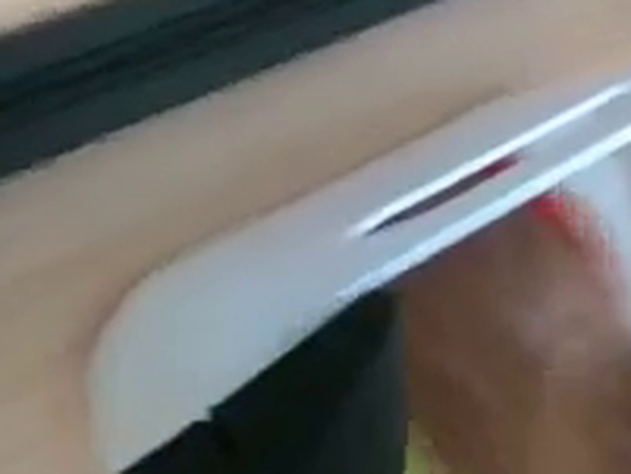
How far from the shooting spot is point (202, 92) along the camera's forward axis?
0.558 ft

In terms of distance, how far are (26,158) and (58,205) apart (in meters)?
0.015

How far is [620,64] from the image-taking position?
22.0cm

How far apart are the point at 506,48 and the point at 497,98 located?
0.011 metres

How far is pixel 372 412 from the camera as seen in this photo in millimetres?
86

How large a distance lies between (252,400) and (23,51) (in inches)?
3.54

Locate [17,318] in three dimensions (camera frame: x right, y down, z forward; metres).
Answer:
(-0.047, 0.012, 0.172)

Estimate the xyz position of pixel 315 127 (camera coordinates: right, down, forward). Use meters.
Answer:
(0.000, -0.021, 0.190)

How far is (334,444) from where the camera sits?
7.5cm

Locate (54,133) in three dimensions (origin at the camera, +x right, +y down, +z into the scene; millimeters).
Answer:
(-39, -16, 160)

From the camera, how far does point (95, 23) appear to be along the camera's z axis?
0.519ft

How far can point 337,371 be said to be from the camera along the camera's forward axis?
0.085 meters

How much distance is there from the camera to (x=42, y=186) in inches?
6.76

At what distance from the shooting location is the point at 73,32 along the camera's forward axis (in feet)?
0.513

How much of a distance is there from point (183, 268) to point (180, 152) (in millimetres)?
20

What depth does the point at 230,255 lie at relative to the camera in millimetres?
172

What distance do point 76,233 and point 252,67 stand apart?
40 mm
